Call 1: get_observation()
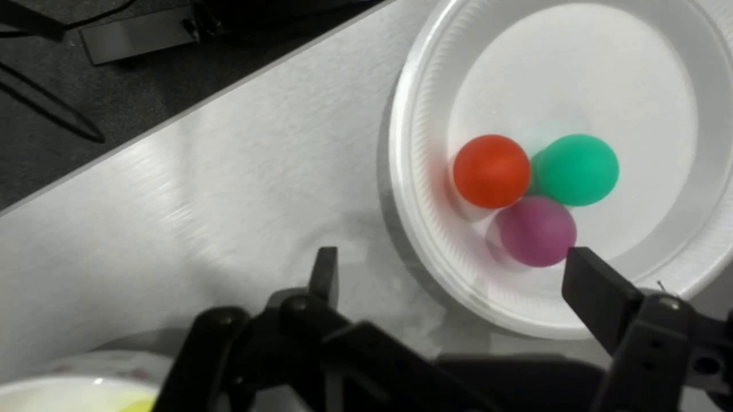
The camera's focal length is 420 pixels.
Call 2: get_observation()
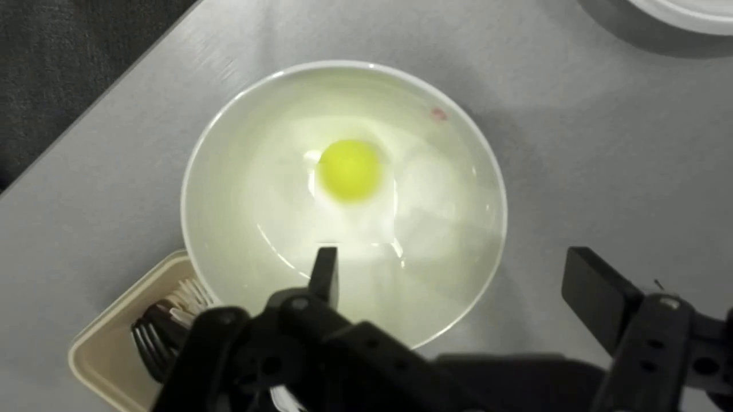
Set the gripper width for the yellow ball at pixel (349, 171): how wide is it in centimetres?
4.1 centimetres
